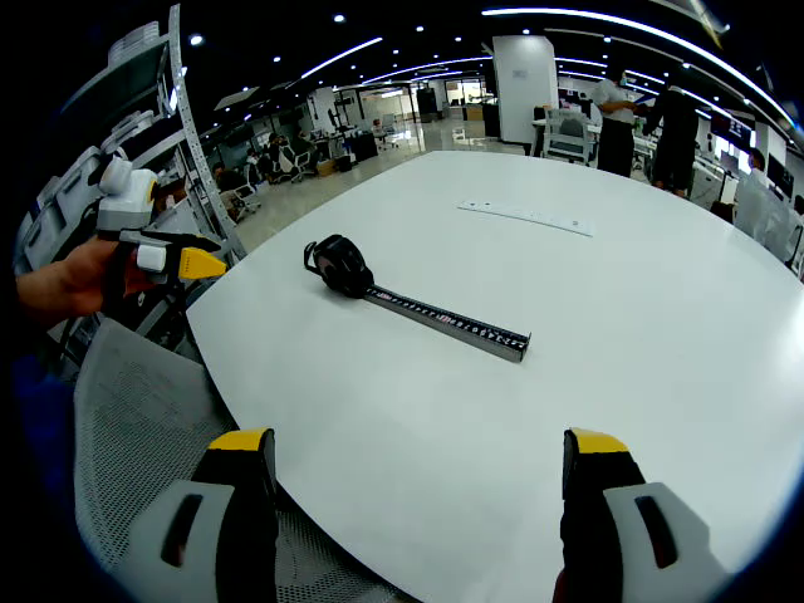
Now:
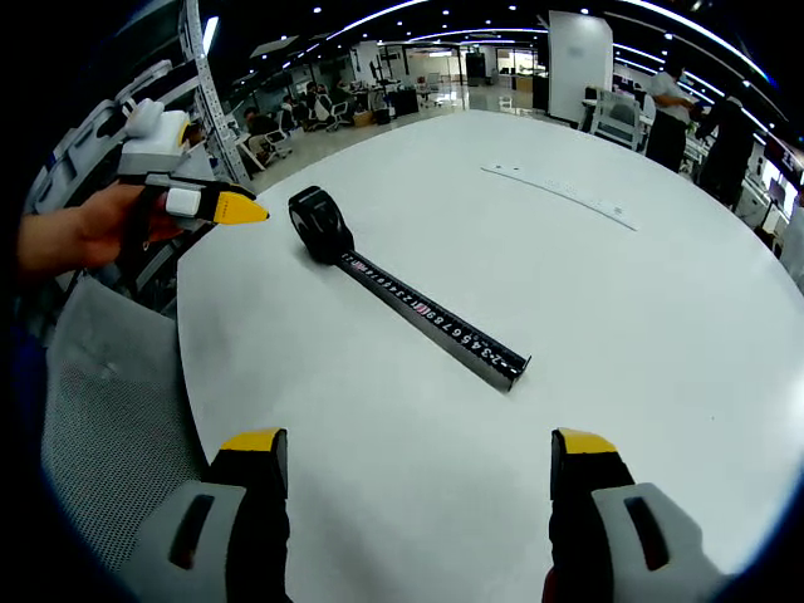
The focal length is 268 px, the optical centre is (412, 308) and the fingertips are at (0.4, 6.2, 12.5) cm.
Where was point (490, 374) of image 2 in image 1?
[504, 352]
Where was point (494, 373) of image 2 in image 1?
[507, 351]
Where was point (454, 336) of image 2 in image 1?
[474, 332]
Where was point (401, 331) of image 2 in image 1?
[429, 338]
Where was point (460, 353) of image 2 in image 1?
[479, 343]
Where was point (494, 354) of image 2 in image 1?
[505, 338]
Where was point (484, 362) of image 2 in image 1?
[499, 345]
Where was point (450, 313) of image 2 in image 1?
[466, 318]
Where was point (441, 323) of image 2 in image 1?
[462, 325]
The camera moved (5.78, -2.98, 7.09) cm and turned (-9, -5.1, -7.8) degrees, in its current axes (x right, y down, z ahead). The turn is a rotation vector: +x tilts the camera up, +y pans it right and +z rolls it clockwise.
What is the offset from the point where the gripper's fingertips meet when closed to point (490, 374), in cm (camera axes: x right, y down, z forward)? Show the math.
In image 1: (504, 352)
Lens distortion: small
Corrected for the turn = (504, 352) rotated by (9, 5.1, 7.8) degrees = (526, 324)
Parallax in y = 324 - 374 = -50 px
Pixels from centre = 324 - 308 = 16 px
Depth = (focal length * move down - pixels from centre * move ahead) / parallax = (268 * (-2.98) - 16 * 7.09) / (-50) = (-798.64 - 113.44) / (-50) = -912.08 / (-50) = 18.2 cm
Right of the camera ≈ 5.6 cm
Down from the camera ≈ 4.8 cm
Offset = (right, down, depth) - fingertips = (5.6, 4.8, 18.2) - (0.4, 6.2, 12.5) = (5.2, -1.4, 5.7) cm
Between the fingers? no
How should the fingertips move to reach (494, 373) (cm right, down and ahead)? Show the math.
In image 1: (507, 351)
Lens distortion: small
Corrected for the turn = (507, 351) rotated by (9, 5.1, 7.8) degrees = (529, 324)
Parallax in y = 324 - 373 = -49 px
Pixels from centre = 324 - 308 = 16 px
Depth = (focal length * move down - pixels from centre * move ahead) / parallax = (268 * (-2.98) - 16 * 7.09) / (-49) = (-798.64 - 113.44) / (-49) = -912.08 / (-49) = 18.6 cm
Right of the camera ≈ 6.0 cm
Down from the camera ≈ 4.8 cm
Offset = (right, down, depth) - fingertips = (6.0, 4.8, 18.6) - (0.4, 6.2, 12.5) = (5.6, -1.4, 6.1) cm
Between the fingers? no
